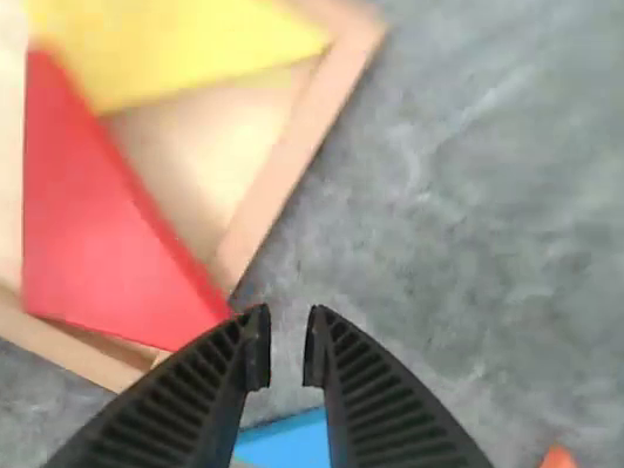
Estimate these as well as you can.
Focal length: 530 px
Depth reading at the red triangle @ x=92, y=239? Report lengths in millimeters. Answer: 136 millimeters.
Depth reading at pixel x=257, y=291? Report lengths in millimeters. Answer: 156 millimeters.
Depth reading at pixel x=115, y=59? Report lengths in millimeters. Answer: 132 millimeters.
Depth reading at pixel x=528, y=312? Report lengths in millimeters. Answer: 160 millimeters.
